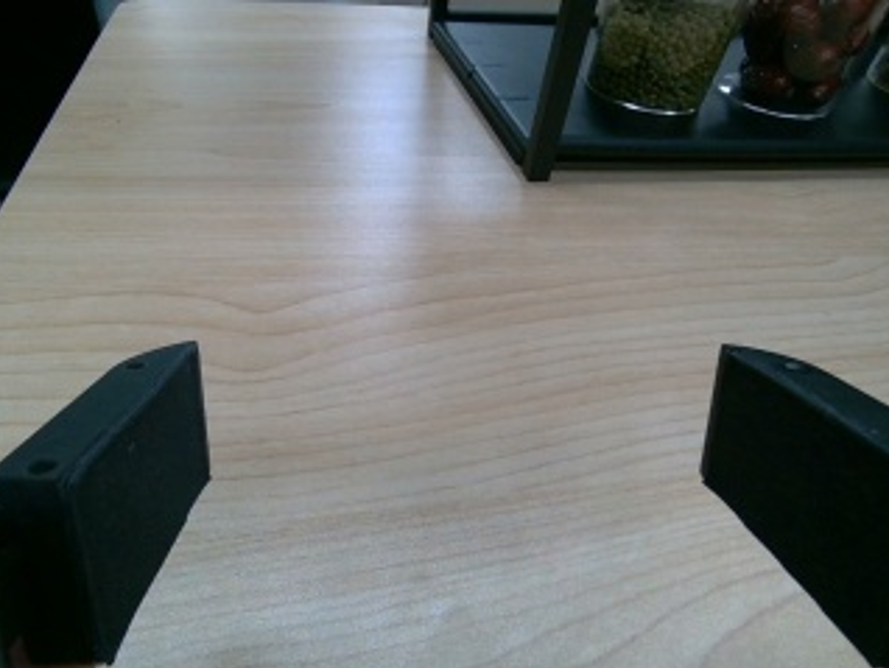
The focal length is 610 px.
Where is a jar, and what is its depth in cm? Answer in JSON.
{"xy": [663, 37], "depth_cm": 28.6}
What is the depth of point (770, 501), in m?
0.084
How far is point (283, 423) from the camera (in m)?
0.156
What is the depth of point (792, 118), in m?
0.319
